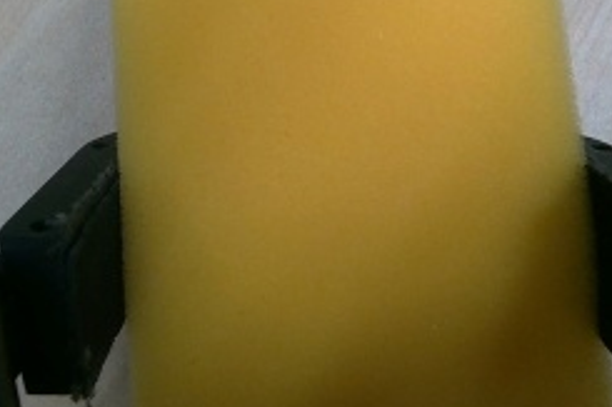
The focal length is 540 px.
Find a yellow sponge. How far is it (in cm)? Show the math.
Location: (358, 278)
Edge pixels: (122, 178), (579, 153)
Size in pixels = √((579 - 122)² + (178 - 153)²) = 458 px
True size ≈ 6.3 cm
Distance from the camera = focal length × true size / size in pixels = 540 × 6.3 / 458 = 7.4 cm
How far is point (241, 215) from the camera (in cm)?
7.1
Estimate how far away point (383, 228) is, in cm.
7.1
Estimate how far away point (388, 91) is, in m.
0.072
